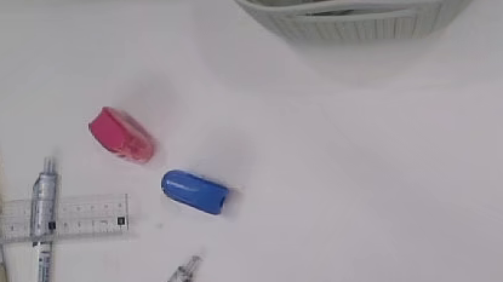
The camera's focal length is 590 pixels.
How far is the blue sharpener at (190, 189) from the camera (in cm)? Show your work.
True size ~ 4.0 cm
Edges: (163, 179), (223, 202)
Apparent size = sqrt((223 - 163)**2 + (202 - 179)**2) = 64 px
Distance = focal length * true size / apparent size = 590 * 4.0 / 64 = 36.9 cm
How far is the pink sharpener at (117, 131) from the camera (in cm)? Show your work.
True size ~ 4.2 cm
Edges: (98, 115), (149, 158)
Apparent size = sqrt((149 - 98)**2 + (158 - 115)**2) = 67 px
Distance = focal length * true size / apparent size = 590 * 4.2 / 67 = 37.0 cm
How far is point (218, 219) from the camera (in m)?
0.403
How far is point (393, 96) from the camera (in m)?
0.386
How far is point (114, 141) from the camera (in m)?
0.378
